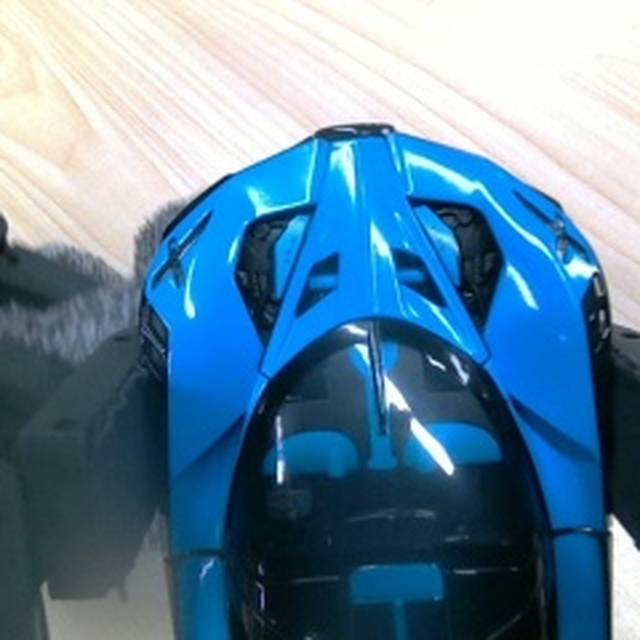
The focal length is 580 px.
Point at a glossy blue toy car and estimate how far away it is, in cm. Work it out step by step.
Pixel: (374, 316)
Edge pixels: (167, 384), (593, 381)
Apparent size = √((593 − 167)² + (384 − 381)²) = 426 px
Actual size ≈ 5.1 cm
Depth = focal length × actual size / apparent size = 580 × 5.1 / 426 = 6.9 cm
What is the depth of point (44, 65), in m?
0.267
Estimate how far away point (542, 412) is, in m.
0.068
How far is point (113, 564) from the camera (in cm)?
6.6
